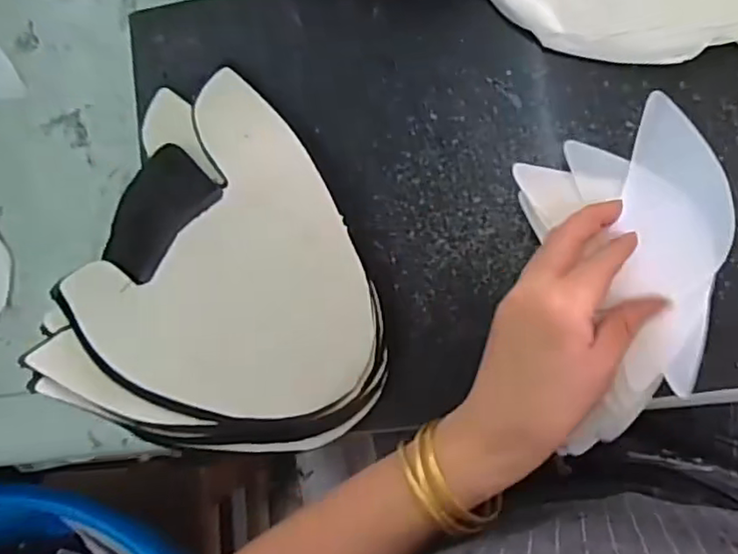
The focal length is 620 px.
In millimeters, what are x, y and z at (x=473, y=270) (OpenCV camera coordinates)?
(65, -4, 372)

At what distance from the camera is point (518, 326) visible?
0.969 feet

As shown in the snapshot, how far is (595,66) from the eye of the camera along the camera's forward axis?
35.1 cm

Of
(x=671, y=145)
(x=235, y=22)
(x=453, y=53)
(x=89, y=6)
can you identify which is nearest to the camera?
(x=671, y=145)

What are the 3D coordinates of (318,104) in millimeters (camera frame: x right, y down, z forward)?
(-31, -112, 400)

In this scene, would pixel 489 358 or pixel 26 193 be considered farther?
pixel 26 193

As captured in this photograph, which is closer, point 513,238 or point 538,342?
point 538,342

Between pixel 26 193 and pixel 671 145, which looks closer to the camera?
pixel 671 145

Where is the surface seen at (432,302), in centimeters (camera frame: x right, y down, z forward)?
(4.1, 1.5, 38.0)

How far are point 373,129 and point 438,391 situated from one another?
169 mm

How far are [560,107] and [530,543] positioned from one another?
0.788 ft

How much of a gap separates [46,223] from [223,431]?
21.9 cm

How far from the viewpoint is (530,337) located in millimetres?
289

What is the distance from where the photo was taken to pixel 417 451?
1.019 ft

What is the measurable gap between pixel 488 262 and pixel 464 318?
37 mm

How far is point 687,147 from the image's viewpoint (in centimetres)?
33.5

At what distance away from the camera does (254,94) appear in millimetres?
408

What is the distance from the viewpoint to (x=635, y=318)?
305mm

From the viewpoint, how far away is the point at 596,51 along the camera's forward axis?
13.69 inches

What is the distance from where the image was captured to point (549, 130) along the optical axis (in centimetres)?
36.1

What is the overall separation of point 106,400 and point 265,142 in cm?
18.9

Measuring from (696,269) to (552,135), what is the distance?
0.114 m

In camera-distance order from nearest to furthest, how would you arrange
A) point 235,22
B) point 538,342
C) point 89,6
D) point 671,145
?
point 538,342 < point 671,145 < point 235,22 < point 89,6
